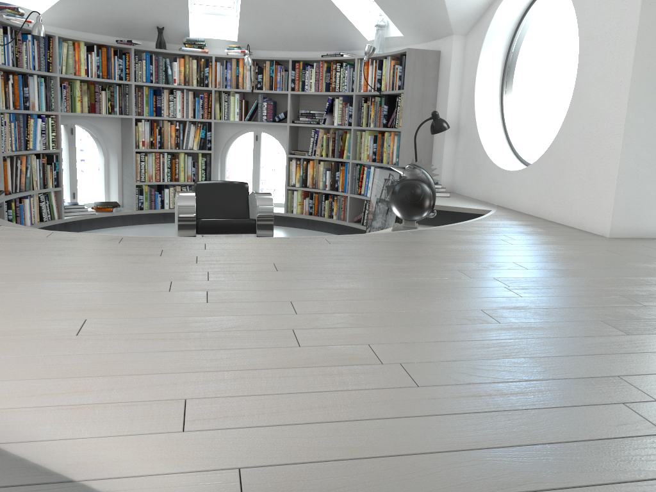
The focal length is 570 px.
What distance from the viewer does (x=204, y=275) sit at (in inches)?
85.0

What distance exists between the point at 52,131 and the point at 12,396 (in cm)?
522

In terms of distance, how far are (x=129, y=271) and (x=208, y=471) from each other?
1.34 m

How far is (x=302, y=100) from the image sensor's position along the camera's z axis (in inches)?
281

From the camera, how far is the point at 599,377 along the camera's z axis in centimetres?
141

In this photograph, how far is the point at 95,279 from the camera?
2.04 meters

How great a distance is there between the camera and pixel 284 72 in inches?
270

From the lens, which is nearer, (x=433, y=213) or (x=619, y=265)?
(x=619, y=265)

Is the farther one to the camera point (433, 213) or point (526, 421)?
point (433, 213)

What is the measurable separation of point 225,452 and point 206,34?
6670mm

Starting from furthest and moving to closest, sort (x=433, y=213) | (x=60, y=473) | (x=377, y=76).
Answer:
(x=377, y=76)
(x=433, y=213)
(x=60, y=473)

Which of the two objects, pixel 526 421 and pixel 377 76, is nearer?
pixel 526 421

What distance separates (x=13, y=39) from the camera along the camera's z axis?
15.8ft

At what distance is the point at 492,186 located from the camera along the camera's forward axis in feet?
15.8

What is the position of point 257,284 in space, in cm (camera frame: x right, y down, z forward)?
(-26, 20, 208)

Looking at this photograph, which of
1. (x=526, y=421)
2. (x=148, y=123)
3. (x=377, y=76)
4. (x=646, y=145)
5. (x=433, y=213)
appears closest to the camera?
(x=526, y=421)

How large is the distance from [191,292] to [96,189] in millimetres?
25763

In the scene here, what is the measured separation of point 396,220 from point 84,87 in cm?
364

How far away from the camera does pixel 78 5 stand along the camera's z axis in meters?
5.87

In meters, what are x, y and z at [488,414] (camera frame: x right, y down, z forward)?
(0.34, 0.39, 1.20)

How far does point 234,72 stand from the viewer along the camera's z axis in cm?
689

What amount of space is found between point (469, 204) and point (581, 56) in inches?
56.4

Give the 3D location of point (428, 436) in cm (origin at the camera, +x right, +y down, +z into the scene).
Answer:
(20, 40, 110)
